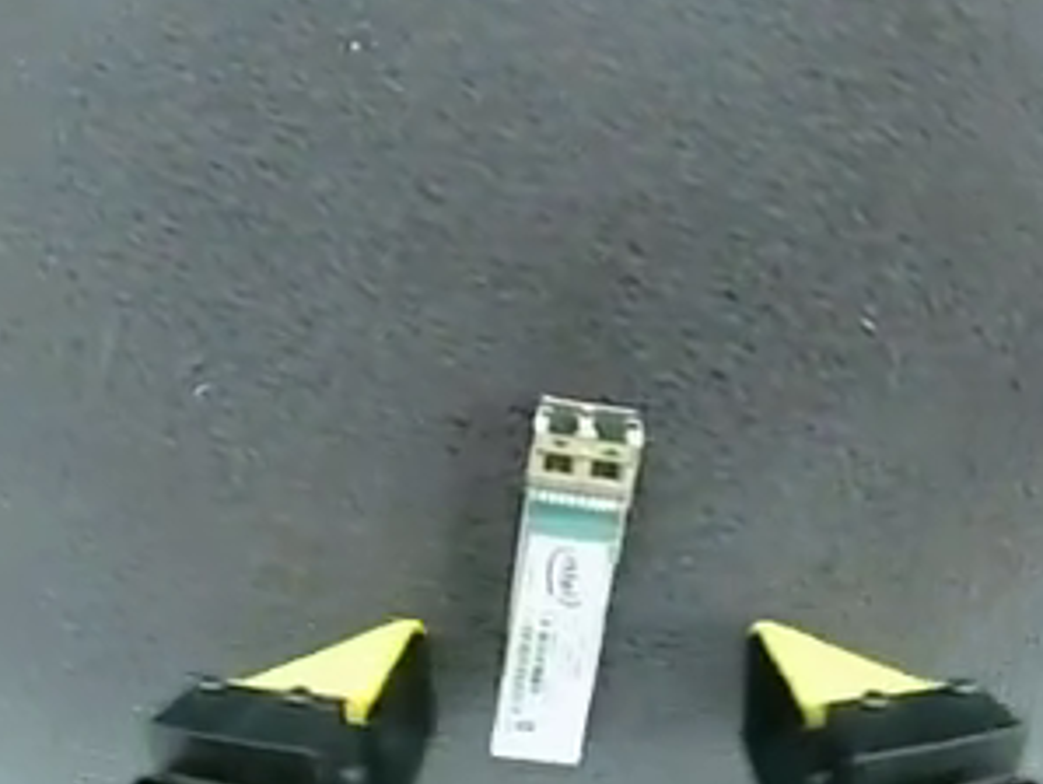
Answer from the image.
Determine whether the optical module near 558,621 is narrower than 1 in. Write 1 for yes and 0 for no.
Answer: 1
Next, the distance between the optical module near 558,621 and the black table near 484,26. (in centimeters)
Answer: 8.5
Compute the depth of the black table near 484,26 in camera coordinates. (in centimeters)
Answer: 9.7
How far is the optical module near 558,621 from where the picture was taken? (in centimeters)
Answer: 9.8
